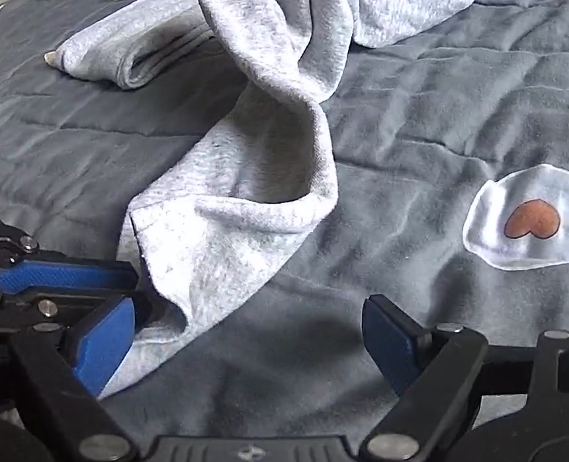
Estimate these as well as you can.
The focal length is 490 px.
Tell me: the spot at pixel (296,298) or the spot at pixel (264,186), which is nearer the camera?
the spot at pixel (296,298)

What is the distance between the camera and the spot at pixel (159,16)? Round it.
about 43 centimetres

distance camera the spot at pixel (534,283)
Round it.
about 17 centimetres

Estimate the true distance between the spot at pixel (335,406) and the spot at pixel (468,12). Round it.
about 34 centimetres

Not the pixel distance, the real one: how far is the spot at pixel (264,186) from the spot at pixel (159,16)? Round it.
about 29 centimetres

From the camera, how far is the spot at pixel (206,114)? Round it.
about 31 centimetres

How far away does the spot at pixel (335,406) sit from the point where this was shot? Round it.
about 16 centimetres

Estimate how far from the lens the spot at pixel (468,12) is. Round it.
about 36 centimetres

